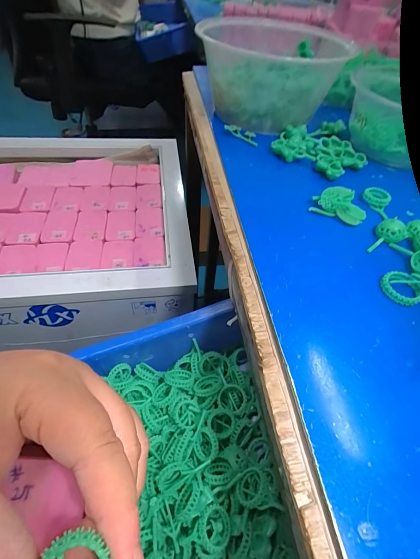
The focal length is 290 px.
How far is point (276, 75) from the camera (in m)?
0.306
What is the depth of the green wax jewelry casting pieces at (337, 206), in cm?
24.4
